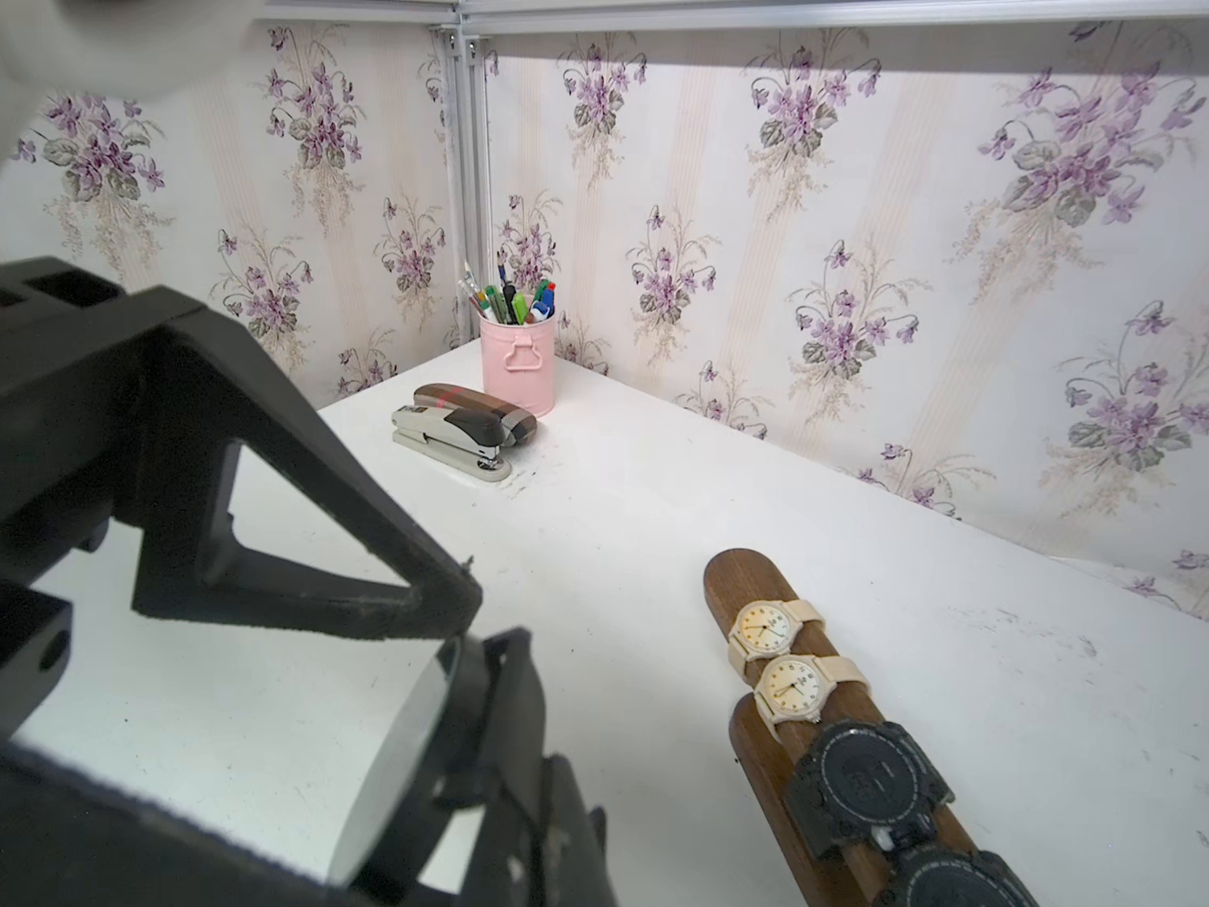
Prompt: How wide is the black watch at (x=867, y=789), so I know how far to open the claw (cm)? No need to be exact. Say it as you would aloud.
Response: seven centimetres

Prompt: the depth at the stapler at (x=460, y=437) (cm)? No need to be exact. Say it as you would aloud.
Response: fifty-seven centimetres

Prompt: Length of the straight line joining the stapler at (x=460, y=437) and the black watch at (x=867, y=789) (cm)? No need to be exact. Say it as you would aloud.
Response: forty-three centimetres

